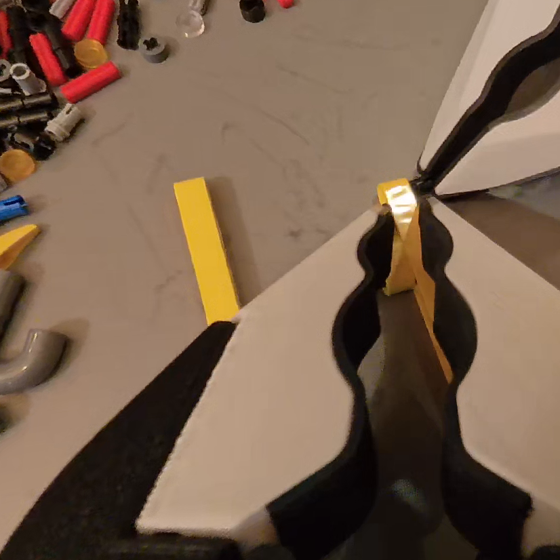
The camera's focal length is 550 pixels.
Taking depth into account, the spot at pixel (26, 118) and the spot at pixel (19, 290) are 2 inches apart.
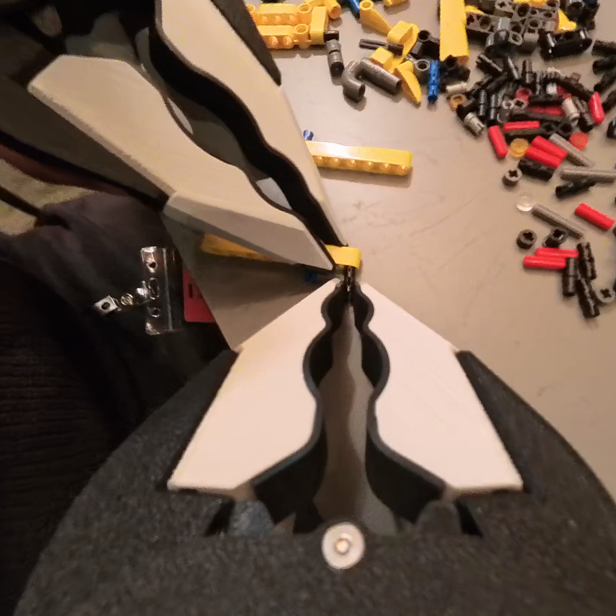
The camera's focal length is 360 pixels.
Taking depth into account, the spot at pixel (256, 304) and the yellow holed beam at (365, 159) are 3 inches apart.
